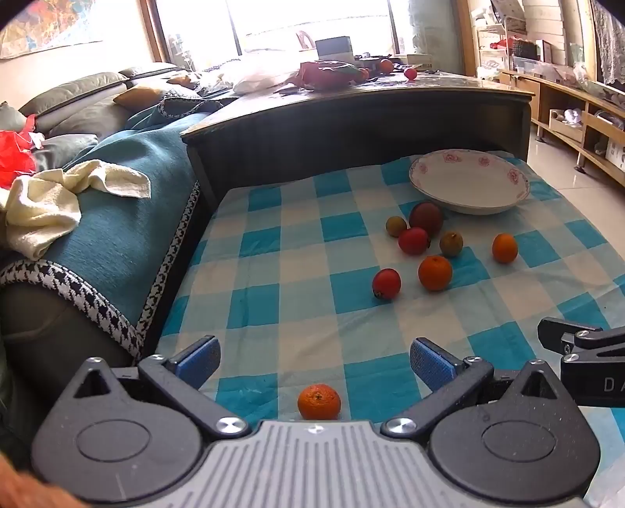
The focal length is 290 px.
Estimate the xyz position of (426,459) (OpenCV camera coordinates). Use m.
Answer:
(0.023, 0.039, 0.048)

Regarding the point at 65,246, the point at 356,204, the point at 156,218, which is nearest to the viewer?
the point at 65,246

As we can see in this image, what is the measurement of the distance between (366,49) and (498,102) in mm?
2420

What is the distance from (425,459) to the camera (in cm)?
4.8

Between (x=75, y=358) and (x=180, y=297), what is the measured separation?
0.495 ft

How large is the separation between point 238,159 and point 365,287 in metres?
0.31

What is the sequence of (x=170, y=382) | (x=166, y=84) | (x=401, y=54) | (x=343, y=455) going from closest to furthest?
(x=343, y=455), (x=170, y=382), (x=401, y=54), (x=166, y=84)

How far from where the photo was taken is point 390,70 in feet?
2.13

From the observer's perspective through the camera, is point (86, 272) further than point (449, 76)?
No

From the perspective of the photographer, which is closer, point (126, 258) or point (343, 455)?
point (343, 455)

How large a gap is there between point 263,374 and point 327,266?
13.8cm

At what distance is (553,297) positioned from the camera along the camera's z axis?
0.22 m

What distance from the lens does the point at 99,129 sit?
781mm

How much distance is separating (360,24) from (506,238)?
8.939ft

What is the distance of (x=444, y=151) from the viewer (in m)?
0.40

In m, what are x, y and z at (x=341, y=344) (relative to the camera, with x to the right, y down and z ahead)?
(0.023, 0.062, 0.242)

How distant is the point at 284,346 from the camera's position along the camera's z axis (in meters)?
0.25

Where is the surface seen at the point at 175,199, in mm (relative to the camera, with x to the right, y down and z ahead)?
(-202, -104, 381)

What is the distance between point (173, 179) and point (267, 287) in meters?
0.23

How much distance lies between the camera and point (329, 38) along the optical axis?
555 millimetres

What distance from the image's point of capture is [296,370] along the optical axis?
230mm

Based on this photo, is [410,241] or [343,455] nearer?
[343,455]

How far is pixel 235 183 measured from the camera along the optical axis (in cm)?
47.2
